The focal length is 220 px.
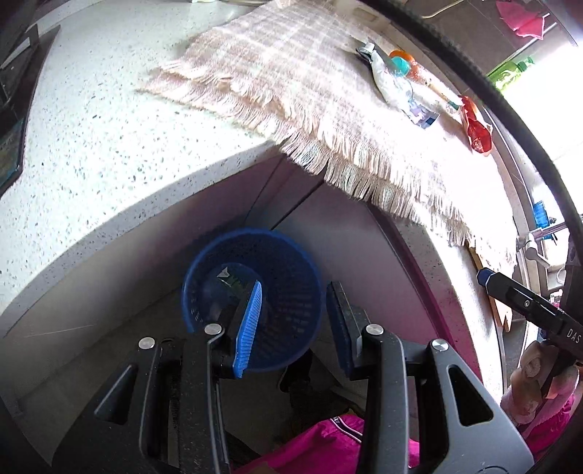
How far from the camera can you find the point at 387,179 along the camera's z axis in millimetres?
191

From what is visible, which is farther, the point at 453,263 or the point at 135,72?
the point at 453,263

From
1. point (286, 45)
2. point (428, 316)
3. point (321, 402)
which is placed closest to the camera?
point (286, 45)

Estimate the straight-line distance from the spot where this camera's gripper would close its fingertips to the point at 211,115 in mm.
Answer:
133

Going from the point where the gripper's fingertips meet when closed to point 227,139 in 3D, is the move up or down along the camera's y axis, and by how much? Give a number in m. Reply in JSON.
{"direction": "up", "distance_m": 0.098}

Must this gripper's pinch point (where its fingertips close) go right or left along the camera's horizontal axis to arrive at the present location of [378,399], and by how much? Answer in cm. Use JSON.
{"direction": "right", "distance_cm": 2.3}

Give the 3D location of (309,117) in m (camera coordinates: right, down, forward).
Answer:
(0.016, -0.096, 0.170)

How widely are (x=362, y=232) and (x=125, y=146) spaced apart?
284mm

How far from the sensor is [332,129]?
17.9cm

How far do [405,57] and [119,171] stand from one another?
45.7cm

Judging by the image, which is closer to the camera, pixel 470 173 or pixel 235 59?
pixel 235 59

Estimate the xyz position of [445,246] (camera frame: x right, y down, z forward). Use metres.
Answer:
(0.168, 0.014, 0.204)

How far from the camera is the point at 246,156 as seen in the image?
0.154 m

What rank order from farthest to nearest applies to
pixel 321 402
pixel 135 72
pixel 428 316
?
pixel 321 402
pixel 428 316
pixel 135 72

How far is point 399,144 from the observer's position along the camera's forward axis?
205 millimetres

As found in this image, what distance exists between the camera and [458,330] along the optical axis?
0.205 metres

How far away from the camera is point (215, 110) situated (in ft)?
0.459

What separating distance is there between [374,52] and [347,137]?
0.631ft

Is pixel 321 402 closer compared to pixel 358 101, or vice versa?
pixel 358 101

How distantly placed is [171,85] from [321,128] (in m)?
0.131

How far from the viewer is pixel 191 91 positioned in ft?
0.448

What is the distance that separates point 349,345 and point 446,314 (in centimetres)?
23.2

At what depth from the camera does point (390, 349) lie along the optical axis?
61mm

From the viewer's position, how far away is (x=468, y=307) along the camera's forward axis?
0.651 ft

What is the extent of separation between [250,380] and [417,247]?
2.873ft

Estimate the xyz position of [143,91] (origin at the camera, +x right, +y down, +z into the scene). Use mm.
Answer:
(-117, -112, 123)

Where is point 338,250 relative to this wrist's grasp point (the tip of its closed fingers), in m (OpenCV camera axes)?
(0.076, -0.008, 0.224)
